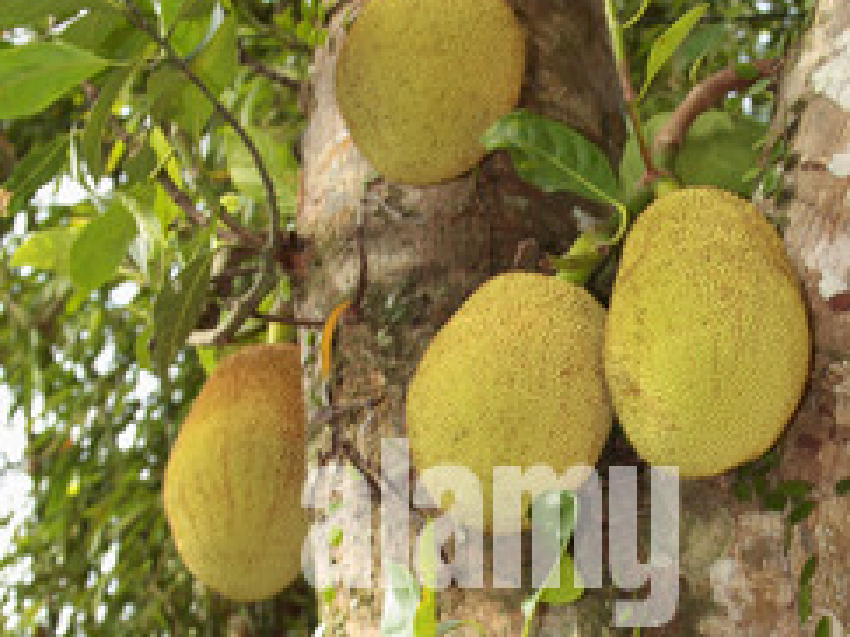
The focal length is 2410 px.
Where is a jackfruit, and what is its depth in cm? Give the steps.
Position in the image: (704, 334)
Opposite edges: (704, 187), (704, 474)
Size in pixels = 474 − 187 = 287 px
Real size ≈ 29.8 cm
Distance = focal length × real size / size in pixels = 2410 × 29.8 / 287 = 250.2 cm
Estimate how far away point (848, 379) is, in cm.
256.2
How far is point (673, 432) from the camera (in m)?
2.479
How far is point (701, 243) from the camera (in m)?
2.533
